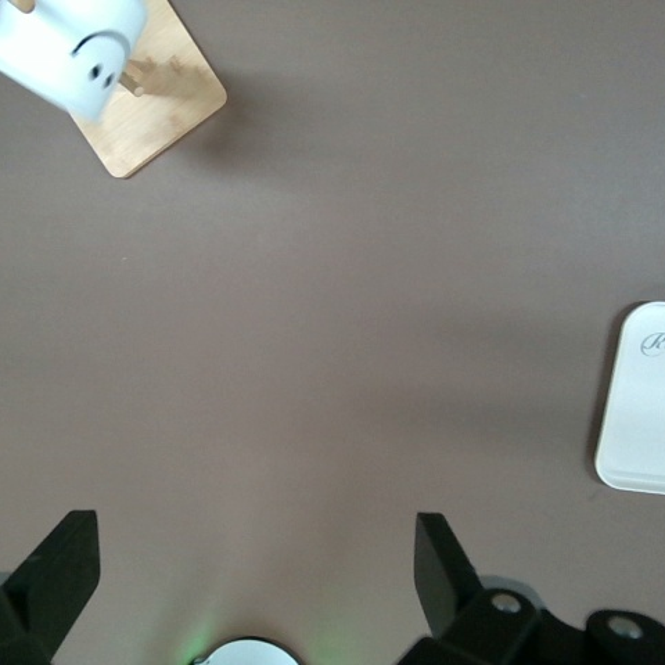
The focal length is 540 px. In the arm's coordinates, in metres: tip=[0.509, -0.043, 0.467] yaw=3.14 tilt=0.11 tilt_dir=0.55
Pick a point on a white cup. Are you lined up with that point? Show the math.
White cup: at (67, 49)
Going straight down, the gripper lands at: (322, 331)
Offset right in the picture: about -0.141 m
Offset up in the picture: about 0.216 m
Picture right, in the arm's axes = (cos(yaw), sin(yaw)) = (cos(3.14), sin(3.14)) = (-1.000, 0.002)
Picture up, in the arm's axes = (-sin(yaw), cos(yaw)) = (-0.002, -1.000)
Move = offset right * picture right + offset up * picture up = -0.141 * (-1.000, 0.002) + 0.216 * (-0.002, -1.000) = (0.141, -0.216) m
Goal = tip + move = (0.509, -0.043) + (0.141, -0.216) = (0.650, -0.259) m
Distance to move = sqrt(0.141^2 + (-0.216)^2) = 0.258 m
Lined up (within 0.02 m)? 0.258 >= 0.02, so no
